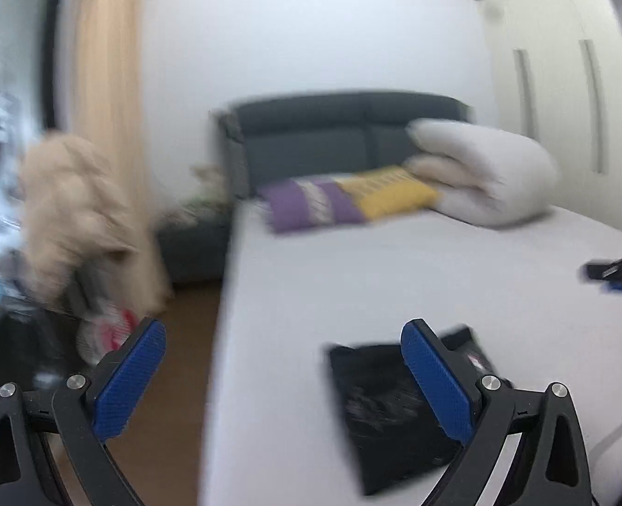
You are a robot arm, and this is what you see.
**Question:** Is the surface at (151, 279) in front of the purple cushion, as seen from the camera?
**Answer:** no

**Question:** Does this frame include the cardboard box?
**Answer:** no

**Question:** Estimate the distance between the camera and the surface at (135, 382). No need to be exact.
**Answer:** 8 centimeters

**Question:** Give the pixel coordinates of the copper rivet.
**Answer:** This photo doesn't show any copper rivet.

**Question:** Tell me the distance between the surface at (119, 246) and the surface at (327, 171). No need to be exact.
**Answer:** 146 centimeters

